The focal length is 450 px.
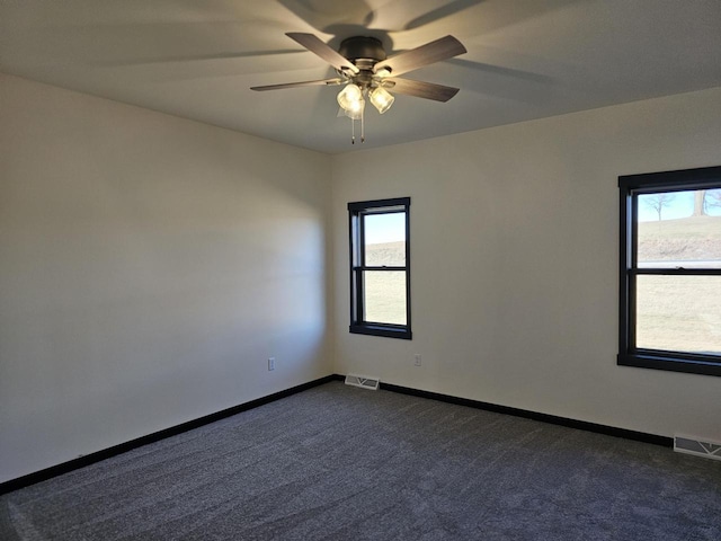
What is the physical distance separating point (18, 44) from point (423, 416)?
3948 millimetres

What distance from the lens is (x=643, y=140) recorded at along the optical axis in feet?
11.4

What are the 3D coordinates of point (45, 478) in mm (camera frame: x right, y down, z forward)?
(-2117, 1398, 2992)

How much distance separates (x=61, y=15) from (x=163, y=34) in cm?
45

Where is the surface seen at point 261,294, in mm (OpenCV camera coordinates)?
(-999, 245, 4508)

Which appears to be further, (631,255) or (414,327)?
(414,327)

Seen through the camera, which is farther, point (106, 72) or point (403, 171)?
point (403, 171)

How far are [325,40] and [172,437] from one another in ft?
10.6

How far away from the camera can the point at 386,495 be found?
278 cm

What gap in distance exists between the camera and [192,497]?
2.79 meters

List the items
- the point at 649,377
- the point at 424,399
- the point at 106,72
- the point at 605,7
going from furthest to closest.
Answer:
the point at 424,399 > the point at 649,377 > the point at 106,72 > the point at 605,7

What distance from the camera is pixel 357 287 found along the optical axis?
5285mm

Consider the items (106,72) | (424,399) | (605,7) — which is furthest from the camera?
(424,399)

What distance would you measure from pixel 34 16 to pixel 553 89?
124 inches

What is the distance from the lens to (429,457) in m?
3.30

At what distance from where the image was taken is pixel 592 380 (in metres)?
3.73

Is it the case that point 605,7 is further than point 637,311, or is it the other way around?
point 637,311

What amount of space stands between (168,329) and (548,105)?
3.60m

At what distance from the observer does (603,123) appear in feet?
11.9

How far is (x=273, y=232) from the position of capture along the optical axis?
15.2ft

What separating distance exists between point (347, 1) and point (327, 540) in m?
2.70

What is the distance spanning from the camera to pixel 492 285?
4219mm

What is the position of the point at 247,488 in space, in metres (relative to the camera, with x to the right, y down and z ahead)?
(-0.74, 1.42, 2.89)
